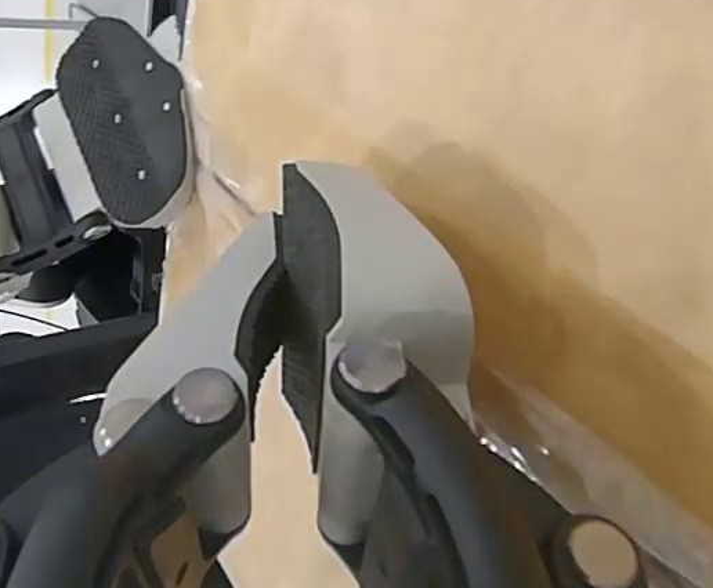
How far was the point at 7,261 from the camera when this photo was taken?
20.2cm

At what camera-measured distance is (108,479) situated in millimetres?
73

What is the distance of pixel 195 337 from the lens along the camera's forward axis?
0.309ft

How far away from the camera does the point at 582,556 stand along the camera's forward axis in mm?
76

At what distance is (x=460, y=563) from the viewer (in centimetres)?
7.0

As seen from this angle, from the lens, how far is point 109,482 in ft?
0.239

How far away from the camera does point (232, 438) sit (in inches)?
3.17
